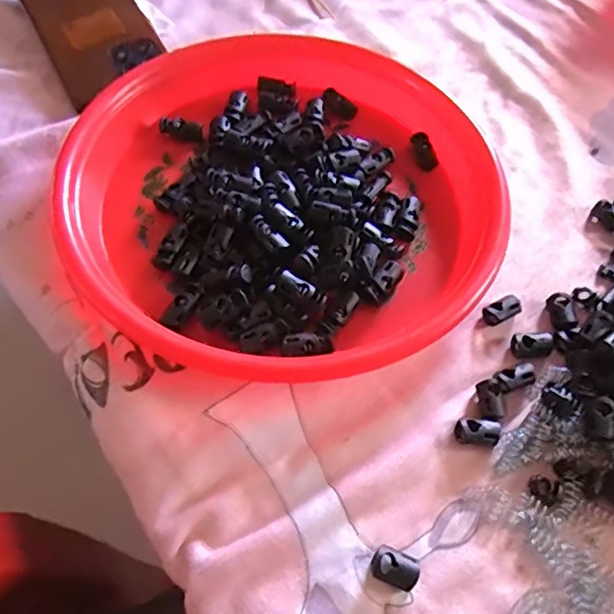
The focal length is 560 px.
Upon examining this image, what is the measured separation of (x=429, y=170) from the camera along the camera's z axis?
14.49 inches

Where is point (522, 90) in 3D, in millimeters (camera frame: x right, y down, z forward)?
(159, -161, 416)

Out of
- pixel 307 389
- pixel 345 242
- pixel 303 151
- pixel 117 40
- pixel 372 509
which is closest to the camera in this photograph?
pixel 372 509

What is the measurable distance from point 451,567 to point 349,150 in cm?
23.9

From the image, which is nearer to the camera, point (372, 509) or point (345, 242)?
point (372, 509)

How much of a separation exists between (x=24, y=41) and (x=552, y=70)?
1.289 ft

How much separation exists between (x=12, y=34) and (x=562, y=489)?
0.455 meters

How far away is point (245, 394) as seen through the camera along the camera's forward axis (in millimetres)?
283

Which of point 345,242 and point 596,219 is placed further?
point 596,219

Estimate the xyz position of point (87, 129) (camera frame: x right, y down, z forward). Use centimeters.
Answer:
(-13.1, -10.6, 33.5)

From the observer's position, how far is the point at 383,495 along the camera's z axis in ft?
0.850

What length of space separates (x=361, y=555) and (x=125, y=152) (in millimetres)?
270

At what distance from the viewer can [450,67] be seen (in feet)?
1.402

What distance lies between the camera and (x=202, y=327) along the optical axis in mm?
288

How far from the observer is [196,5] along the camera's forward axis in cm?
45.0

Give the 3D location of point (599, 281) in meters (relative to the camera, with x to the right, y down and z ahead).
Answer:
(0.174, -0.015, 0.334)

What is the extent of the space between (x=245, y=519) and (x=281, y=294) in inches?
4.41

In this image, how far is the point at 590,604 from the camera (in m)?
0.240

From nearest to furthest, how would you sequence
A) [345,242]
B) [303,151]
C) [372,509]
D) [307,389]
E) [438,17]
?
[372,509], [307,389], [345,242], [303,151], [438,17]

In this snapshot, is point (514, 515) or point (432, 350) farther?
point (432, 350)

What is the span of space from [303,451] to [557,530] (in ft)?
0.396

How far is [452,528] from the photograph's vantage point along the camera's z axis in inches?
10.12

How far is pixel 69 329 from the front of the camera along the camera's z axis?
0.291 meters
